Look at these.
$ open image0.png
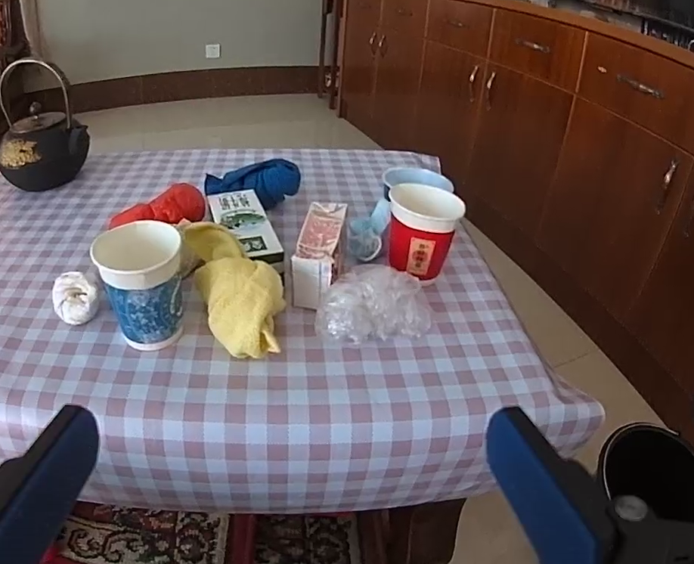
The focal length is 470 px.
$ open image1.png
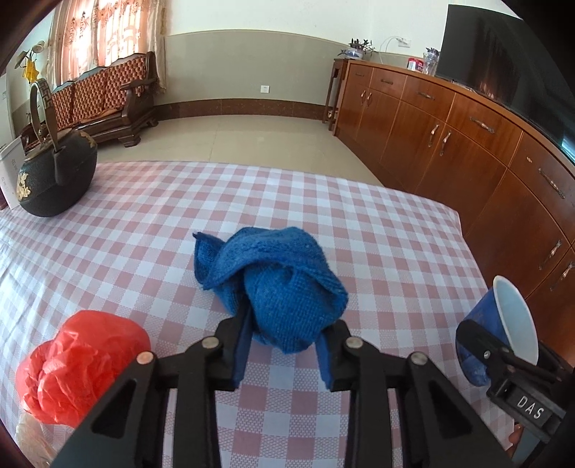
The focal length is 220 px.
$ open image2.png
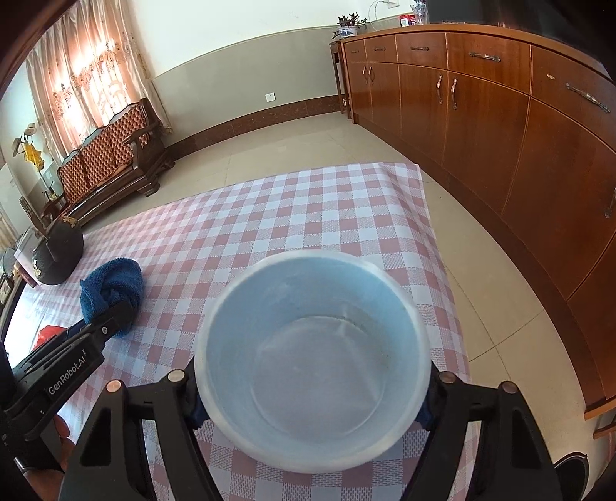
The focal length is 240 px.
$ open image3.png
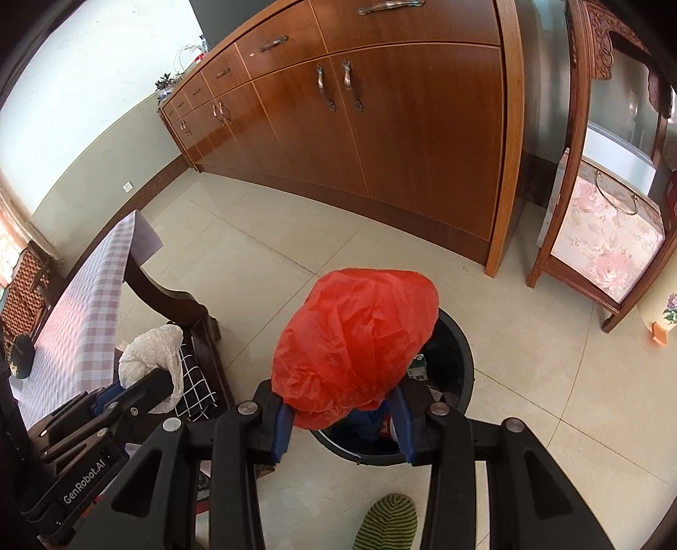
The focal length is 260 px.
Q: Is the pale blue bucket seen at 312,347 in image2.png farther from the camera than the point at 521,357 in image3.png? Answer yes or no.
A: No
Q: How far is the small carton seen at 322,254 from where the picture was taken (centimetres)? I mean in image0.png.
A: ~38.8 cm
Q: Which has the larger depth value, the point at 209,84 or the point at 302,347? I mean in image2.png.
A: The point at 209,84
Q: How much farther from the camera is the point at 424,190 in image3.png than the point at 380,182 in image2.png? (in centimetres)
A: 36.7 cm
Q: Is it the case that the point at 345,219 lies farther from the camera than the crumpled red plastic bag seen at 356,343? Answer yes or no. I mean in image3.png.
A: Yes
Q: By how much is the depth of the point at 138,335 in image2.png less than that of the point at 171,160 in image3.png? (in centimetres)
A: 185.3 cm
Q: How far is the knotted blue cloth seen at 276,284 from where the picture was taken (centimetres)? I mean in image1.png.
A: ~9.6 cm
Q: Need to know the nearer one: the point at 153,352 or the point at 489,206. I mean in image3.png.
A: The point at 153,352
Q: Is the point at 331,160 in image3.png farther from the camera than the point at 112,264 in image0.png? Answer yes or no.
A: Yes
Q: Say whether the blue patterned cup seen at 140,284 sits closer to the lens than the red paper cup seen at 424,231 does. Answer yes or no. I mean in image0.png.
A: Yes
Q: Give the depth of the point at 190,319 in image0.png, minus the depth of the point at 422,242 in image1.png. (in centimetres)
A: 16.9 cm
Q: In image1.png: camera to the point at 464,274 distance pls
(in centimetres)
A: ~17.8 cm
